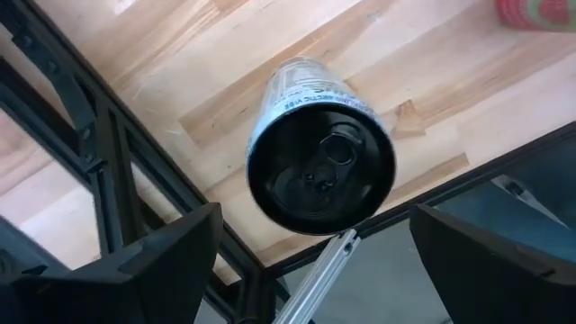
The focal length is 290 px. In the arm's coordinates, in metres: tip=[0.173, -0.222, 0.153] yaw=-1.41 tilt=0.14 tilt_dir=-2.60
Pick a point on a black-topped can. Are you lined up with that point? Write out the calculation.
Black-topped can: pixel (320, 148)
Where the gripper would land: (317, 215)
Gap right in the picture ≈ 0.000 m
Gap up in the picture ≈ 0.026 m
Picture right, in the arm's axes = (cos(yaw), sin(yaw)) = (cos(-1.41), sin(-1.41)) = (0.160, -0.987)
Picture up, in the arm's axes = (-sin(yaw), cos(yaw)) = (0.987, 0.160)
Move = gap right * picture right + gap up * picture up = 0.000 * (0.160, -0.987) + 0.026 * (0.987, 0.160) = (0.026, 0.004) m
Goal = tip + move = (0.173, -0.222) + (0.026, 0.004) = (0.199, -0.218) m
Distance to move = sqrt(0.026^2 + 0.004^2) = 0.026 m
Lined up (within 0.02 m)? 0.026 >= 0.02, so no
